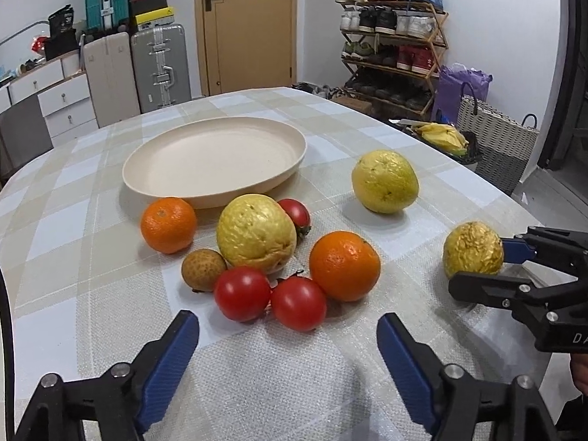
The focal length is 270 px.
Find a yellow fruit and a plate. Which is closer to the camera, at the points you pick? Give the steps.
Yellow fruit: at (255, 233), depth ≈ 17.3 cm
Plate: at (206, 163), depth ≈ 31.9 cm
Comparison: 17.3 < 31.9
Closer to the camera: yellow fruit
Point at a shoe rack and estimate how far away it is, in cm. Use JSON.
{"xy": [436, 42], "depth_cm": 126.4}
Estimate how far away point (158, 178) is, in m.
0.294
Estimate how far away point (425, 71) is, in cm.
135.4
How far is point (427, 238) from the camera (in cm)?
22.6
